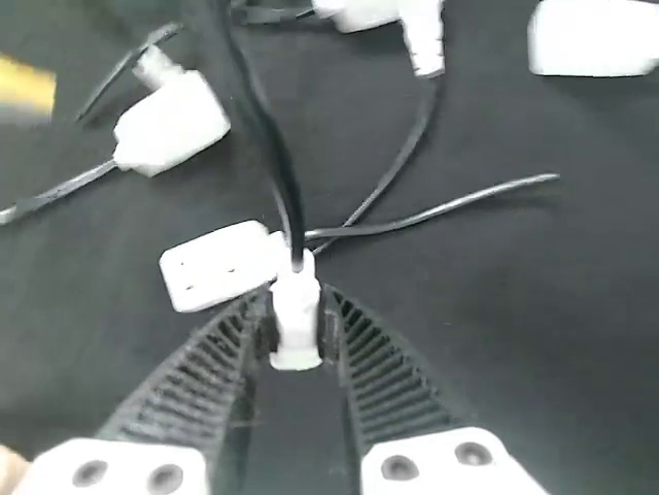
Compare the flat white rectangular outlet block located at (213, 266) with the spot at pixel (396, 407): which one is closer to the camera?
It's the spot at pixel (396, 407).
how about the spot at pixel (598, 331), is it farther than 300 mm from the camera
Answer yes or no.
No.
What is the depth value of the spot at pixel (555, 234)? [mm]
Estimated at 219 mm.
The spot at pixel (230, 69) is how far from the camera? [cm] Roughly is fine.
7 cm, roughly.
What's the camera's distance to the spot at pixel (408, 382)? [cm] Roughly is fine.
9 cm or so.
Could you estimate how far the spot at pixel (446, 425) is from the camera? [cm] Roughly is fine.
The depth is 9 cm.
